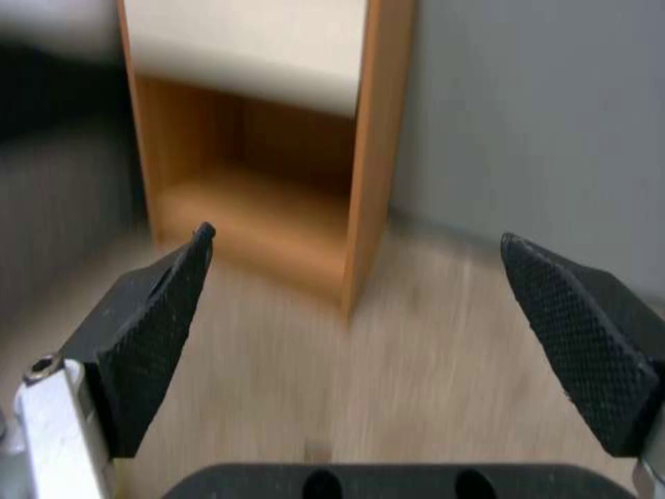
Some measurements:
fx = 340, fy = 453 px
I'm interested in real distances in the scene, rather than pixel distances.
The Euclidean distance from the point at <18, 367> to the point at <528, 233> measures 771 mm.
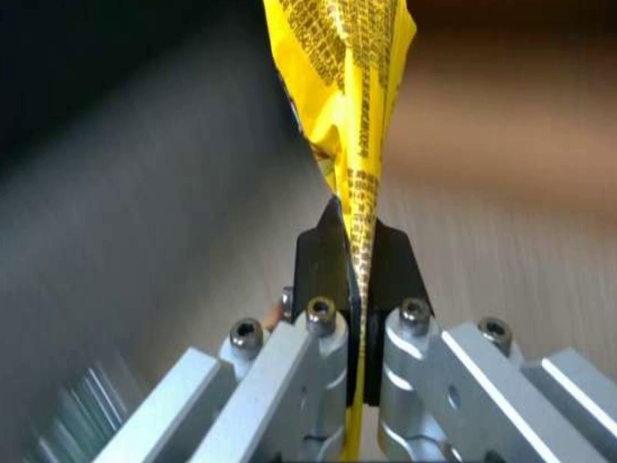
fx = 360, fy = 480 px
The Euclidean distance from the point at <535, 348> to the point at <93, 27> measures 422 mm.
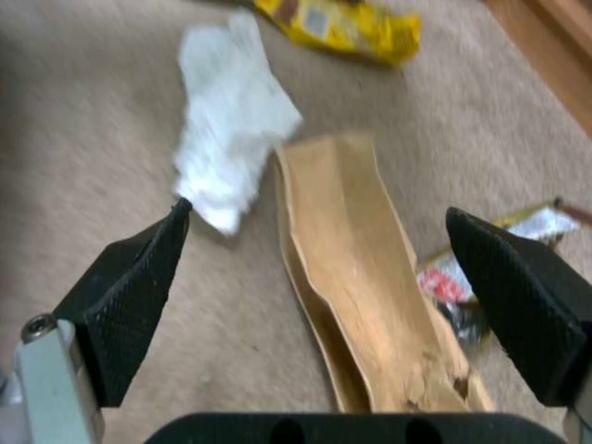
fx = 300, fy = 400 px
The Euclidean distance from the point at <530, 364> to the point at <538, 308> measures 12 mm.
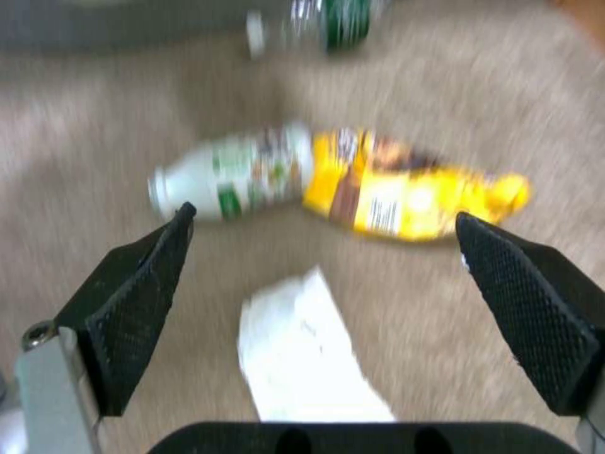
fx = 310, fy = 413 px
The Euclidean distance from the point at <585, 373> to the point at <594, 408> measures 8 mm.
